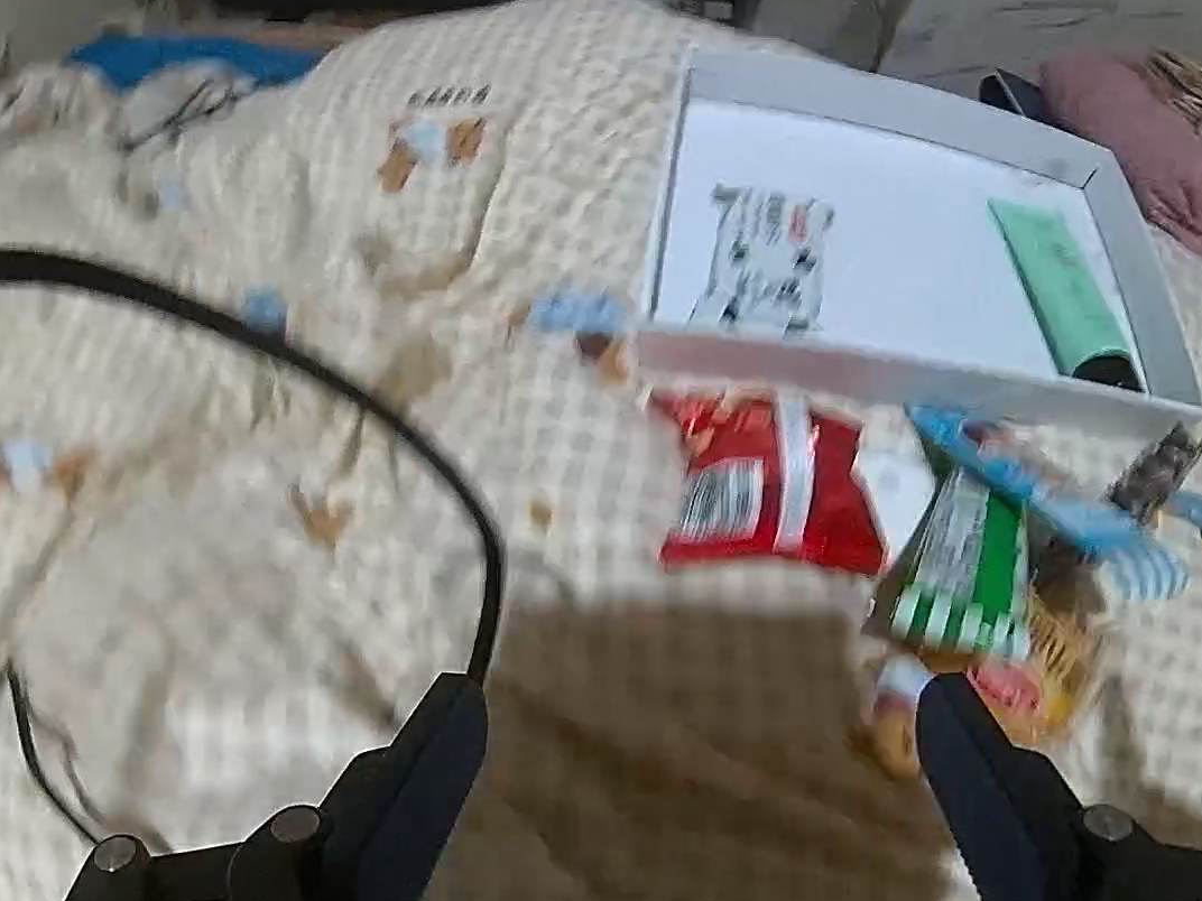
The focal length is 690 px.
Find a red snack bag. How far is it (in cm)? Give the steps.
Position in the image: (773, 490)
Edge pixels: (766, 561), (768, 394)
Apparent span = √((768 - 766)² + (561 - 394)²) = 167 px
Actual span ≈ 5.9 cm
Depth = focal length × actual span / apparent span = 690 × 5.9 / 167 = 24.4 cm
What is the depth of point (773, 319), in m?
0.270
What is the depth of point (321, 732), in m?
0.169
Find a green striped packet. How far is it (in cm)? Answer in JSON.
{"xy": [957, 568], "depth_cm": 20.2}
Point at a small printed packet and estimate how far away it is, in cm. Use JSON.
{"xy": [768, 268], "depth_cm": 28.0}
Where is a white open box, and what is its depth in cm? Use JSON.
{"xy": [941, 253], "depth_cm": 31.7}
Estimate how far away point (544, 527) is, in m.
0.240
